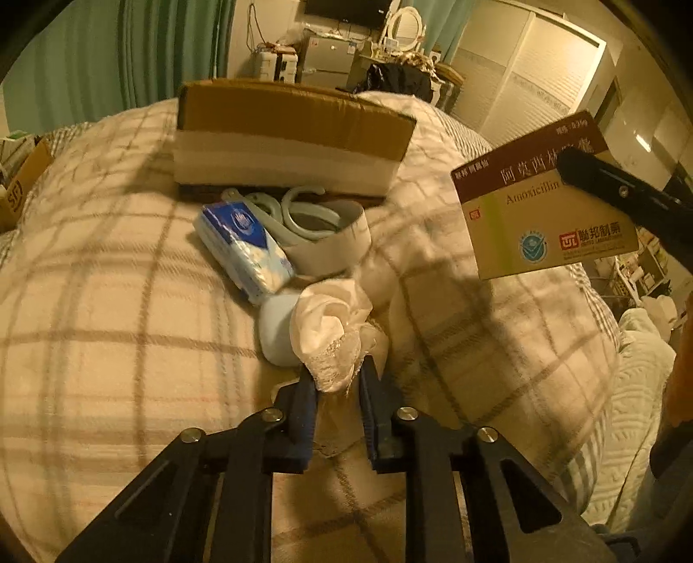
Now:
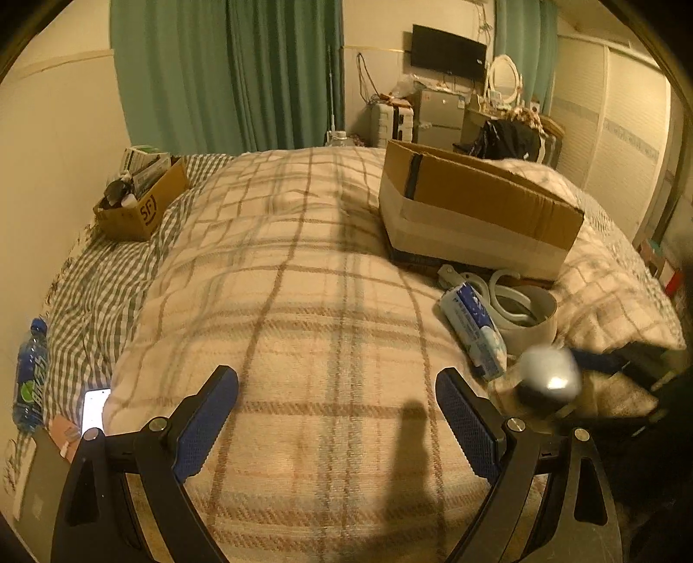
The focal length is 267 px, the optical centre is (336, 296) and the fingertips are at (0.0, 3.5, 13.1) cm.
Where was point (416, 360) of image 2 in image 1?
[136, 284]
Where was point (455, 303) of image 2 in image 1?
[202, 221]
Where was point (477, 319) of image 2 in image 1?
[228, 235]
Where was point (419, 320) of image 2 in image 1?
[160, 245]
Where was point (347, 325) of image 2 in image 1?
[83, 259]
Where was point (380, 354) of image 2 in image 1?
[103, 282]
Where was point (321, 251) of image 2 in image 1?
[105, 199]
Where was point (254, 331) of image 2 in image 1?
[26, 280]
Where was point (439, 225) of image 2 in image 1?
[213, 149]
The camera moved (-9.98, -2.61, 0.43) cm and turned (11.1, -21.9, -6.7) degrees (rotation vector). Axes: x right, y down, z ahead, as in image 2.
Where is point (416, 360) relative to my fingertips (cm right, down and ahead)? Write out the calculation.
In image 1: (136, 284)
Lens distortion: too large to triangulate
Depth by eye ≈ 14.0 cm
Right of the camera ≈ 4.4 cm
Down from the camera ≈ 3.5 cm
From the fingertips = (right, down, depth) - fingertips = (4.4, 3.5, 14.0) - (0.0, 3.5, 13.1) = (4.4, 0.0, 0.9) cm
Would closing now pinch that exact spot? maybe
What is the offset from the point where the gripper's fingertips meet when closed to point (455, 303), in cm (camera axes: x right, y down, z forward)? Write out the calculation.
In image 1: (202, 221)
Lens distortion: too large to triangulate
Depth by eye ≈ 17.3 cm
Right of the camera ≈ 8.3 cm
Down from the camera ≈ 0.5 cm
From the fingertips = (right, down, depth) - fingertips = (8.3, 0.5, 17.3) - (0.0, 3.5, 13.1) = (8.3, -3.0, 4.2) cm
Would closing now pinch that exact spot? no
